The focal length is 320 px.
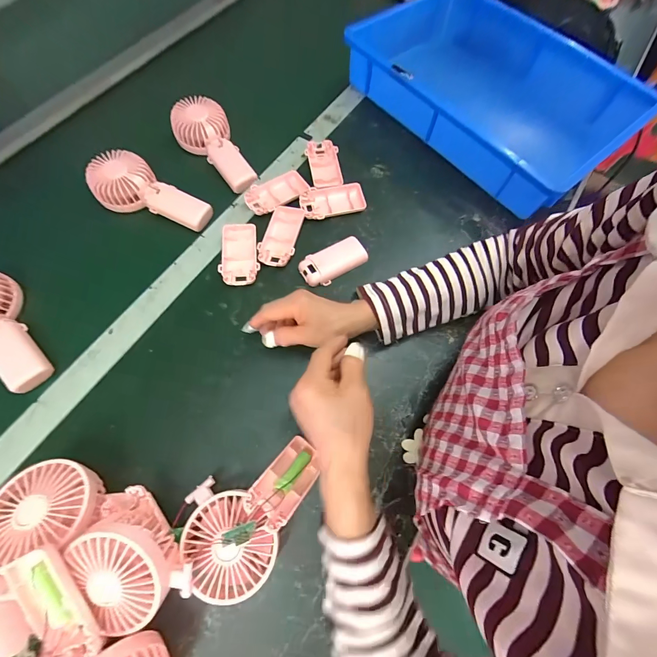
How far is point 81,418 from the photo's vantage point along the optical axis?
368 mm

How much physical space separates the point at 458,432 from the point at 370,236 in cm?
31.7

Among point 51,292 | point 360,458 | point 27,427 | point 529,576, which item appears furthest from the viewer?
point 51,292

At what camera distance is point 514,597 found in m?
0.17

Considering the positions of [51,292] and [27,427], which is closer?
[27,427]

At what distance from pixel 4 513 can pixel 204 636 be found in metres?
0.21

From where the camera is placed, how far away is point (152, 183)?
48.7cm

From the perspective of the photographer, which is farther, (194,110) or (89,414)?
(194,110)

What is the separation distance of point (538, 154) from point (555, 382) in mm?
766

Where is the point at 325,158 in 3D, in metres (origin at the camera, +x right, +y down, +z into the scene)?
(-0.005, -0.283, 0.535)

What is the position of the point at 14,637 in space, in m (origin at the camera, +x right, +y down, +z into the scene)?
(-0.246, 0.242, 0.251)

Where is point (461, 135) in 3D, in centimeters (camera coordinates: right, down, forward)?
(20.7, -29.9, 49.7)

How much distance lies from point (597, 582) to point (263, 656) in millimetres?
317

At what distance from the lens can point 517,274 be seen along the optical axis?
34.9 centimetres

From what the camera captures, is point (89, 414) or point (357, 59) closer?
point (89, 414)

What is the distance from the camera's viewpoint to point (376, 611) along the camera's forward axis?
23.1cm

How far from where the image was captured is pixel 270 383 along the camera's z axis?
0.40m

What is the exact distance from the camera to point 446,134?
51.4cm

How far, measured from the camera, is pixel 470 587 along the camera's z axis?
18.5cm

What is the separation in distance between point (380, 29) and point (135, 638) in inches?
36.47

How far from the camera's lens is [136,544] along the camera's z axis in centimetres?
26.2

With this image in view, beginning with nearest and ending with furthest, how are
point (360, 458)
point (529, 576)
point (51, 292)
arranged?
1. point (529, 576)
2. point (360, 458)
3. point (51, 292)

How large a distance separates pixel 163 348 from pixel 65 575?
0.730ft
